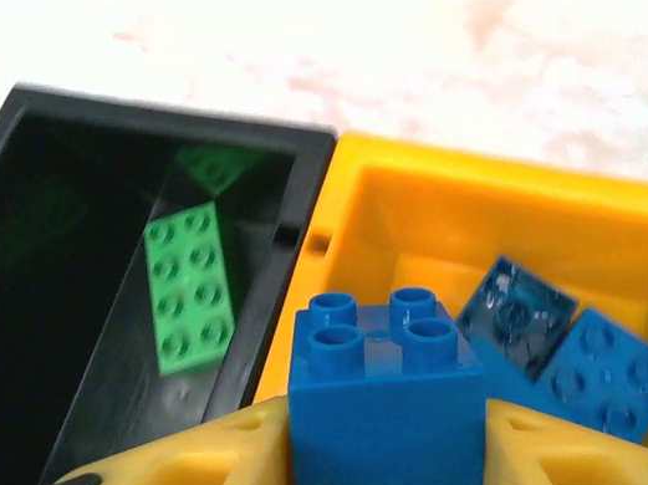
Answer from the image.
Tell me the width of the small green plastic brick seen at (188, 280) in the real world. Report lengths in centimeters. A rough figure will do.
Approximately 3 cm.
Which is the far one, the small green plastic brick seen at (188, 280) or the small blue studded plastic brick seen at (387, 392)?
It would be the small green plastic brick.
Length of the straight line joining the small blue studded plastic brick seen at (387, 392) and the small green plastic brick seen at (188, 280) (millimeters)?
Roughly 145 mm in a straight line.
